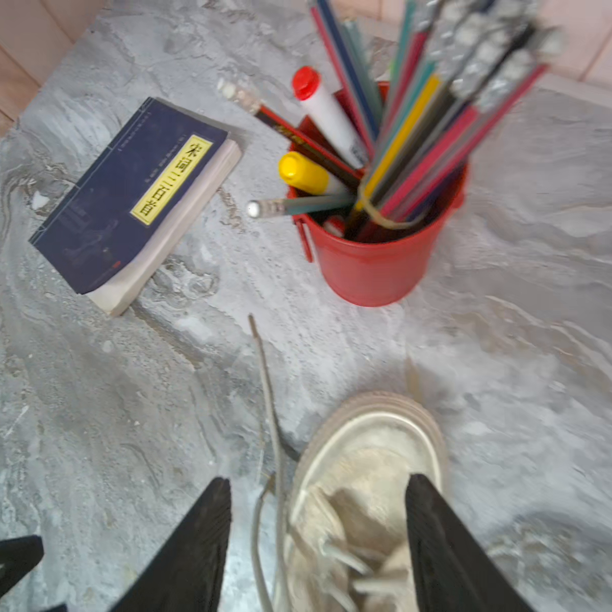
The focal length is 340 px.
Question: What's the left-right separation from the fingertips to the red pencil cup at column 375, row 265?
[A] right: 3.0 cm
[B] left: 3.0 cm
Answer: A

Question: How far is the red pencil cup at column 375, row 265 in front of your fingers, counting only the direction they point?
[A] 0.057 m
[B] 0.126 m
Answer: B

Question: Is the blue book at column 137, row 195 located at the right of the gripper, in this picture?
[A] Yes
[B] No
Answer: B

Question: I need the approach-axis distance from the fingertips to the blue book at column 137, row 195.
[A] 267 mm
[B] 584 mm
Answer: A

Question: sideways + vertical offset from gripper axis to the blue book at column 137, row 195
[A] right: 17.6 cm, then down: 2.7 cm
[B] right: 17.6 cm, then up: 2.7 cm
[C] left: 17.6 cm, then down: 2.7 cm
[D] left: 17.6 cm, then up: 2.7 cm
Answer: D

